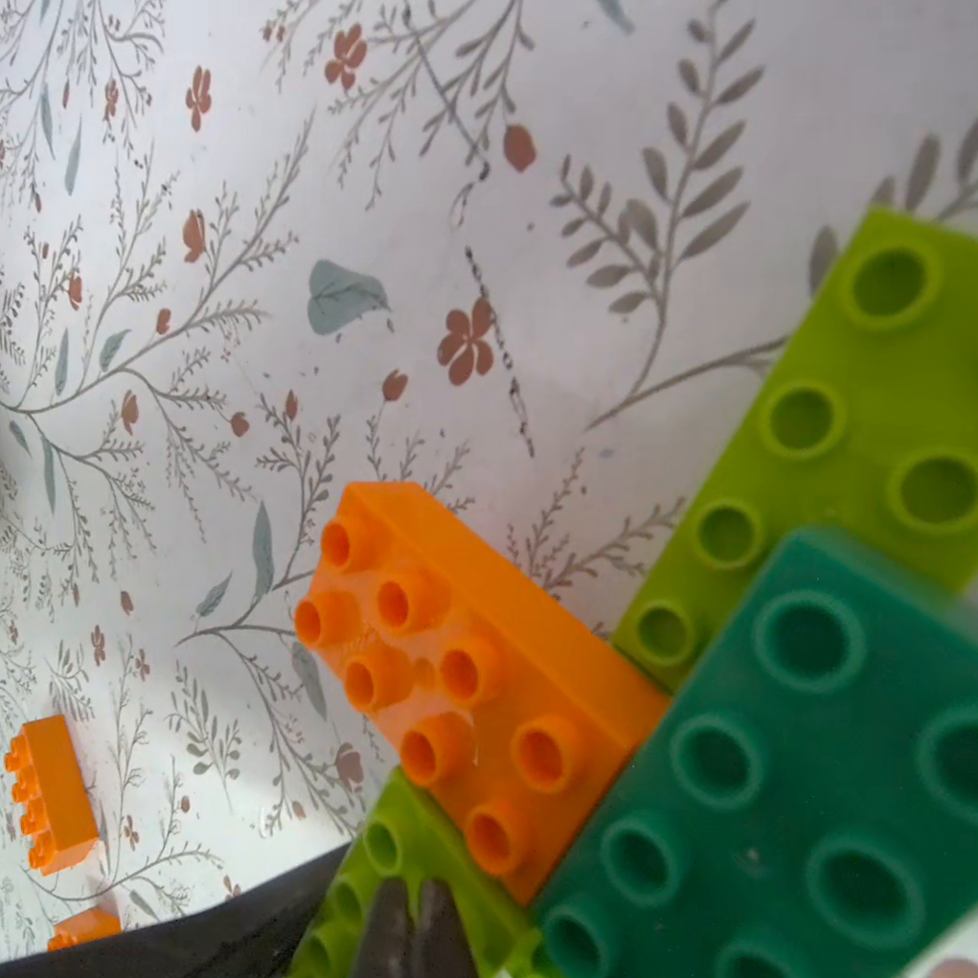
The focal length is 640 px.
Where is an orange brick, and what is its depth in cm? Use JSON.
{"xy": [514, 711], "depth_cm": 8.7}
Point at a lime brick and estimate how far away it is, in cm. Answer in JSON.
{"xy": [962, 359], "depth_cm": 6.6}
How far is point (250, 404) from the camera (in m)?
0.202
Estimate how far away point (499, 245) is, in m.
0.136
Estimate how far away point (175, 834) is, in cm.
25.6
